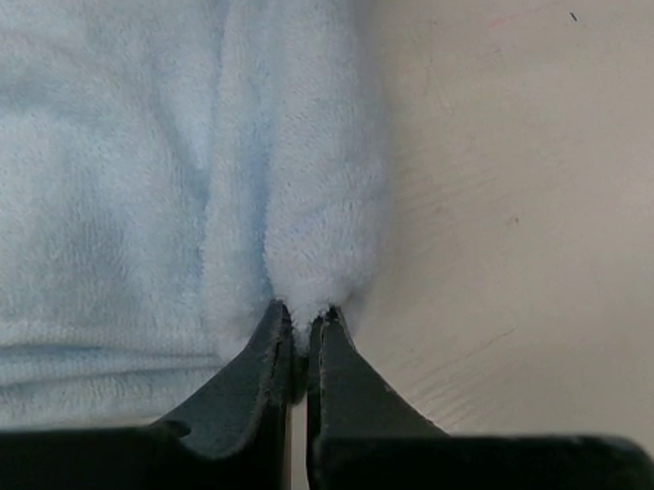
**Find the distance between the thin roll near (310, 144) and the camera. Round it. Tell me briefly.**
Roughly 15 centimetres from the viewpoint.

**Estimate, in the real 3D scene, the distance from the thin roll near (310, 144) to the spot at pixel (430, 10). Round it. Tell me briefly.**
Somewhere around 10 centimetres.

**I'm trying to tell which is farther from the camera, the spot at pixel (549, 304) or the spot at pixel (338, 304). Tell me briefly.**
The spot at pixel (549, 304) lies farther out.

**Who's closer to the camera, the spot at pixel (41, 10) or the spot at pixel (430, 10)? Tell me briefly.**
Pretty sure it's the spot at pixel (41, 10).

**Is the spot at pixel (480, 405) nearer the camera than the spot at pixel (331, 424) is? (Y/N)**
N

